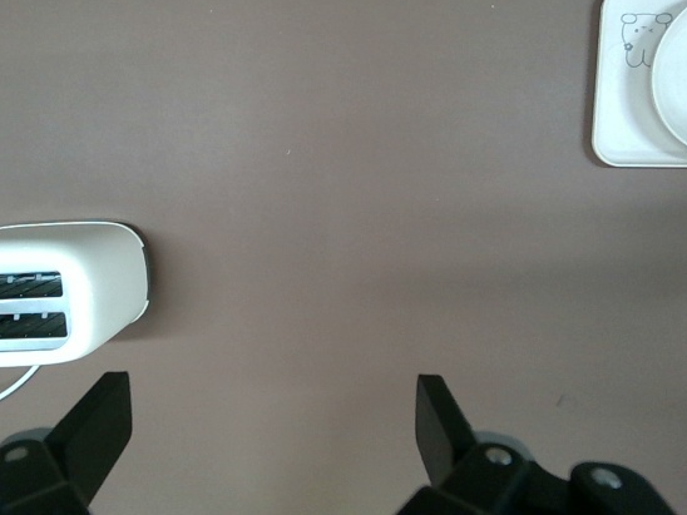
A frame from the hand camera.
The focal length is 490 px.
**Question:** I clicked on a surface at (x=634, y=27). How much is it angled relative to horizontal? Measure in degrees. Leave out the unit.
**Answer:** 1

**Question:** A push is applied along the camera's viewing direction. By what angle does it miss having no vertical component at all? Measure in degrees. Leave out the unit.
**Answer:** 80

